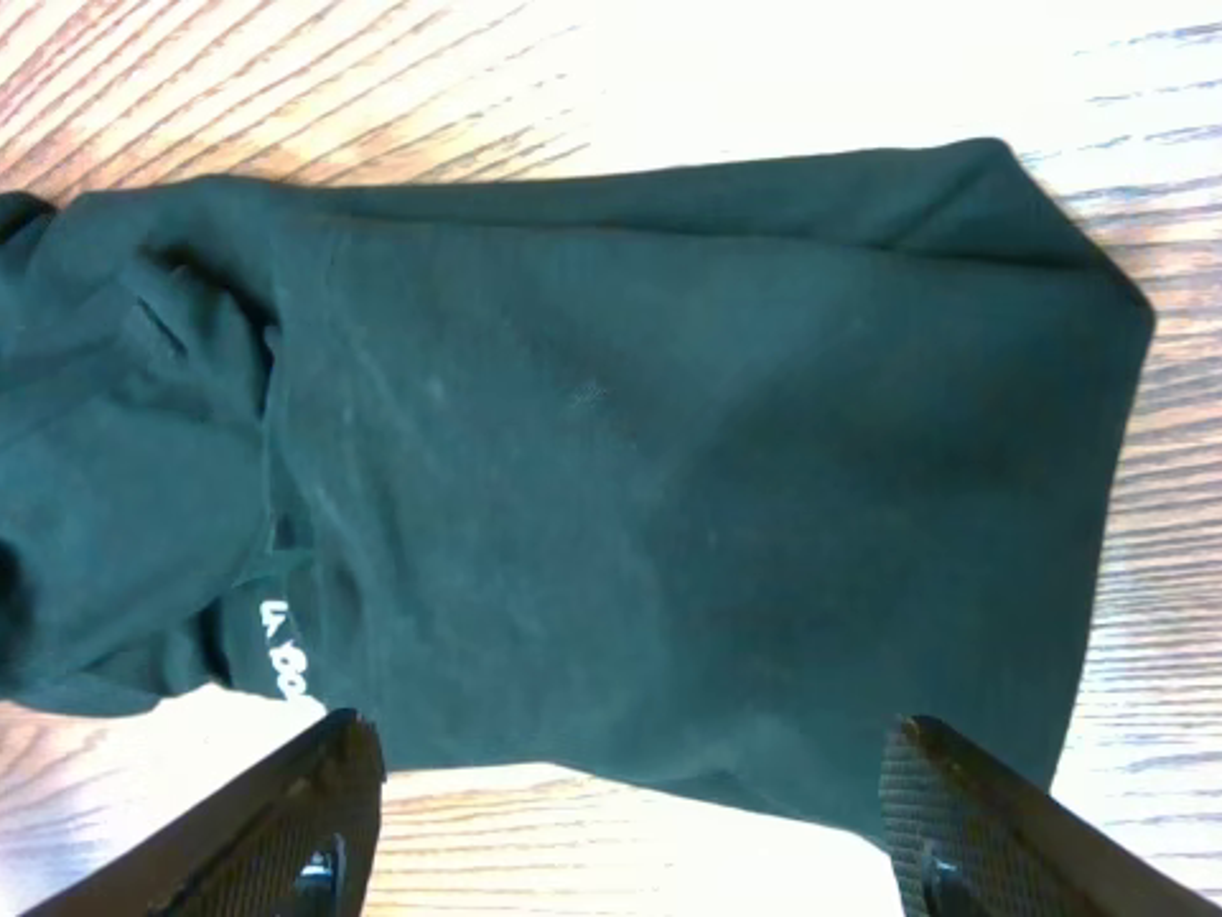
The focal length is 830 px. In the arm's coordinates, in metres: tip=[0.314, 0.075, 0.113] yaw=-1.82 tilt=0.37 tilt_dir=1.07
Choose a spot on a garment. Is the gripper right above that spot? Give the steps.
Garment: at (589, 469)
Where the gripper would land: (793, 468)
Error right in the picture ≈ -0.049 m
Error up in the picture ≈ -0.006 m
Picture right, in the arm's axes = (cos(yaw), sin(yaw)) = (cos(-1.82), sin(-1.82)) = (-0.247, -0.969)
Picture up, in the arm's axes = (-sin(yaw), cos(yaw)) = (0.969, -0.247)
Move = error right × picture right + error up × picture up = -0.049 × (-0.247, -0.969) + (-0.006) × (0.969, -0.247) = (0.006, 0.049) m
Target = tip + move = (0.314, 0.075) + (0.006, 0.049) = (0.320, 0.124) m
Distance to move = √(0.006² + 0.049²) = 0.049 m
Lined up (within 0.02 m)? 0.049 ≥ 0.02, so no
